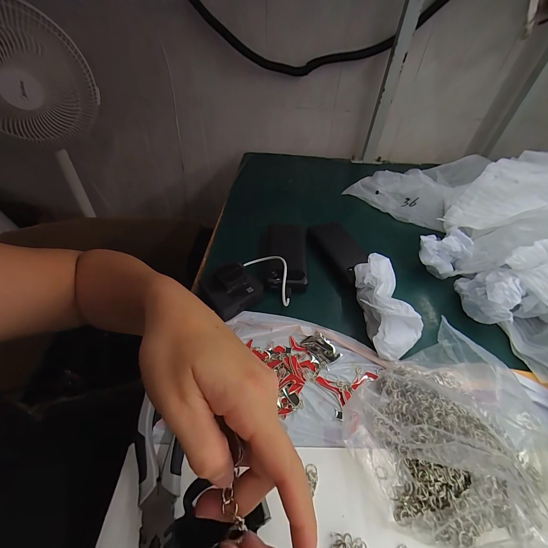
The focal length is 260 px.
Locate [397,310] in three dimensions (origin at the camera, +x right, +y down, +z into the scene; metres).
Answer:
(0.156, 0.046, 0.331)

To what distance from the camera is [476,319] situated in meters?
0.41

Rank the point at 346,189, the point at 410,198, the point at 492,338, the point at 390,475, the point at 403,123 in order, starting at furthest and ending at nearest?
the point at 403,123 → the point at 346,189 → the point at 410,198 → the point at 492,338 → the point at 390,475

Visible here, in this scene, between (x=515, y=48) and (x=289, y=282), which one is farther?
(x=515, y=48)

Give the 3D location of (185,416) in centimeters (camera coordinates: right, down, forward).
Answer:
(-4.3, 7.0, 12.9)

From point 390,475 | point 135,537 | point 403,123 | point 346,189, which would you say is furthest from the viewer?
point 403,123

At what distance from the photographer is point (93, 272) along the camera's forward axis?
29.7 centimetres

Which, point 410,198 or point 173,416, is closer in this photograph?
point 173,416

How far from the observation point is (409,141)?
82.4 cm

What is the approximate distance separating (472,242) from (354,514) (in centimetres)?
42.6

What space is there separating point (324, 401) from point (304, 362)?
2.05 inches

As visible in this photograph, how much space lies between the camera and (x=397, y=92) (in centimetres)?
64.2

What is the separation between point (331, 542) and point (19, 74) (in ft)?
3.20

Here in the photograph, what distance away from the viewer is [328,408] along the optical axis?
319mm

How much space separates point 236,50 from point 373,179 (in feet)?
1.82

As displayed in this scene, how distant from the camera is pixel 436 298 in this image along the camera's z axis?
1.509 ft

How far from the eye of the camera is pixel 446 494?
0.827 ft

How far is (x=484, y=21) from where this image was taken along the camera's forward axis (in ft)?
1.99

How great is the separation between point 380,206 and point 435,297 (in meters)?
0.25

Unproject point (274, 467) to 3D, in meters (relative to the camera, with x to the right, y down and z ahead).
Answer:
(0.000, 0.093, 0.126)

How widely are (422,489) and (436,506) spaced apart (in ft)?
0.05

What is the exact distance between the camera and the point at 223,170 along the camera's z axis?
0.98 metres
